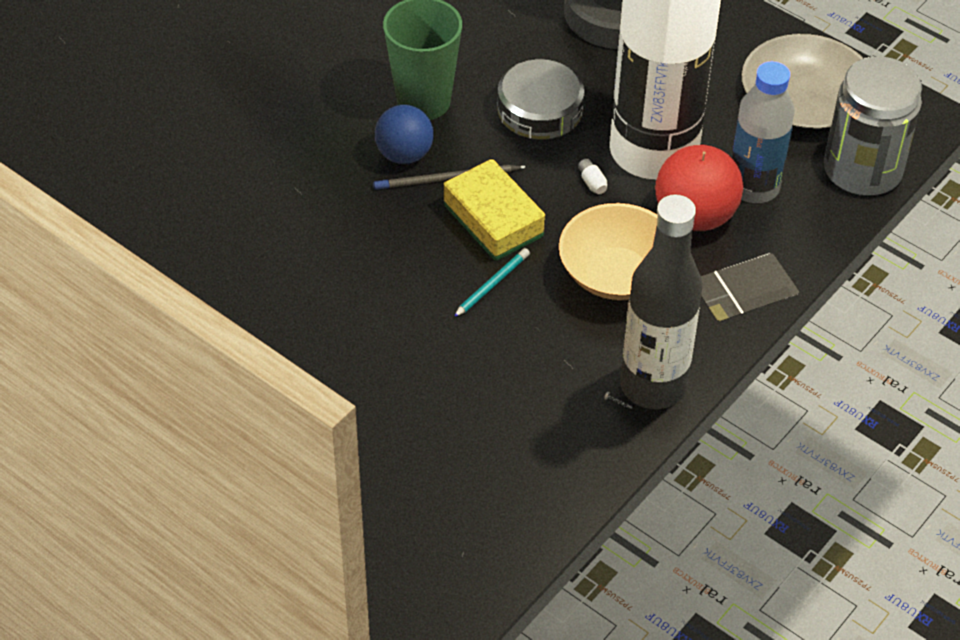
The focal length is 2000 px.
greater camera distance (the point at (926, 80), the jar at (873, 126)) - the point at (926, 80)
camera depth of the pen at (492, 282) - 1.9m
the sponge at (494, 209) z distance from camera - 1.9m
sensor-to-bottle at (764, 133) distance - 1.9m
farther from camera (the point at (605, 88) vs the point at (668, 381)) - the point at (605, 88)
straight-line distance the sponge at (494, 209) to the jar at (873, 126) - 0.4m
